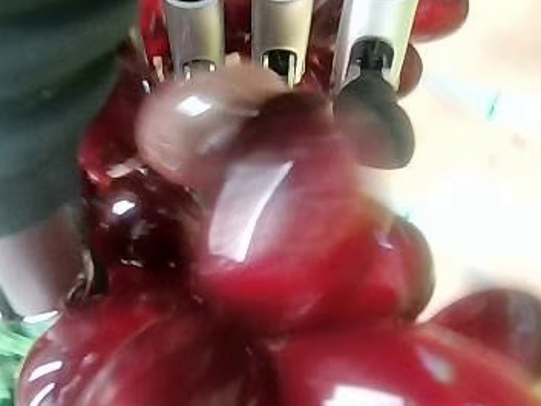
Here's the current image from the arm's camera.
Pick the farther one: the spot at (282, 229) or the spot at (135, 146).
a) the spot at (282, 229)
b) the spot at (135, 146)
b)

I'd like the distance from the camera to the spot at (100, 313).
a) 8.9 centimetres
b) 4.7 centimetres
a)

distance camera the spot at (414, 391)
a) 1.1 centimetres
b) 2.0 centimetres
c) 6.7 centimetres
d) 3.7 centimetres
c)

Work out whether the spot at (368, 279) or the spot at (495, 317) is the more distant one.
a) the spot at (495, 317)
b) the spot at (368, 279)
a)

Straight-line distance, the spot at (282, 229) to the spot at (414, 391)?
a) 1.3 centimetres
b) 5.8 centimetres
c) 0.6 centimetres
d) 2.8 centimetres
d)

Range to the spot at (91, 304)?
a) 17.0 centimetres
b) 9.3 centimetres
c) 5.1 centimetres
b)

